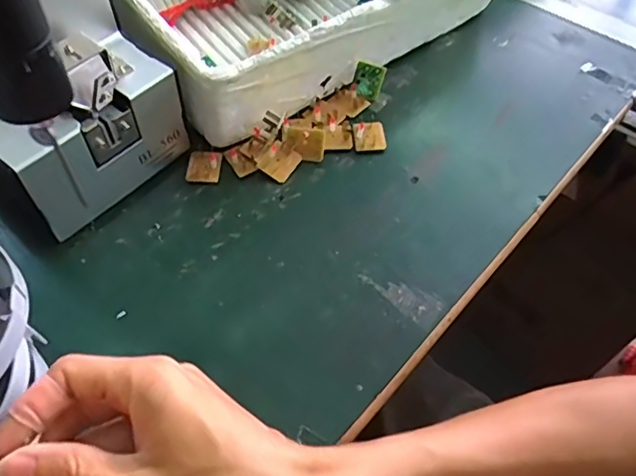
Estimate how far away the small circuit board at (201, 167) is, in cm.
42.0
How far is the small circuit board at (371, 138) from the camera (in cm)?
44.1
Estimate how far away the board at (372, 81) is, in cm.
46.1
